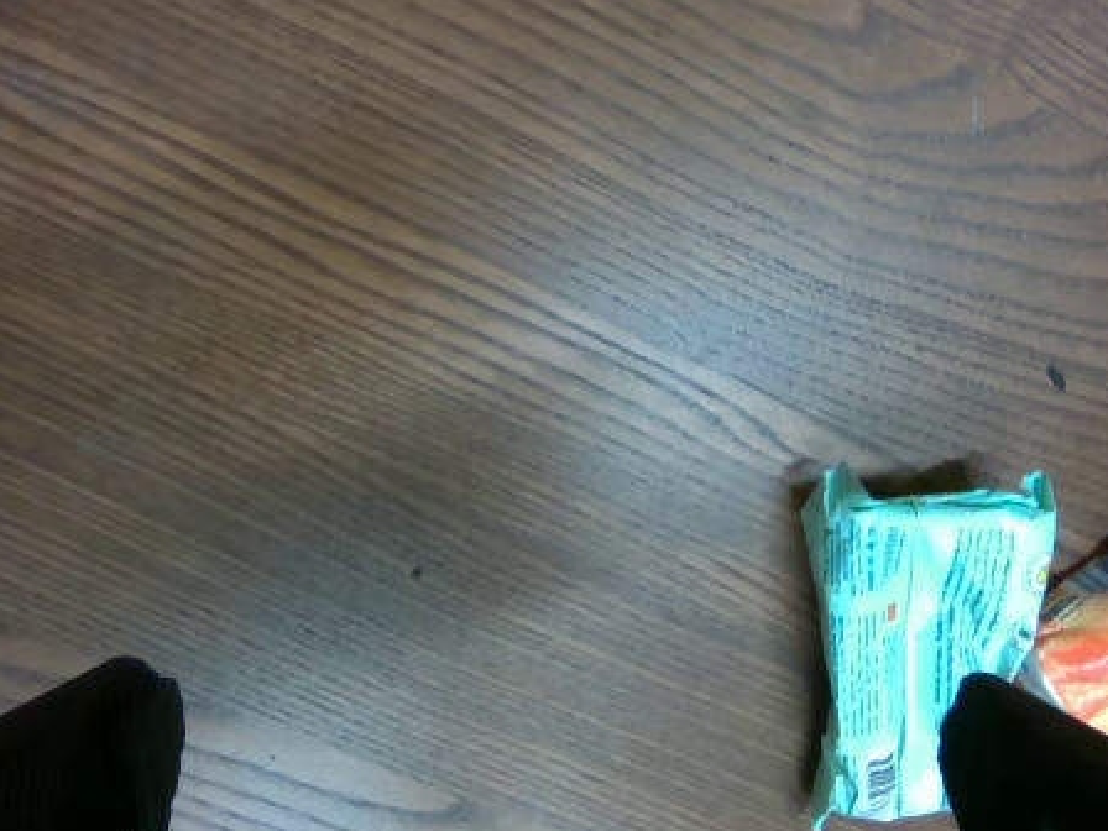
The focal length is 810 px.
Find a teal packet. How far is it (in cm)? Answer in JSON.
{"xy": [933, 562], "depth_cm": 23.8}
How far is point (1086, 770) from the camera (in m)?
0.07
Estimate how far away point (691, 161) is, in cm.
24.8
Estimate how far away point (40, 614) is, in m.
0.25
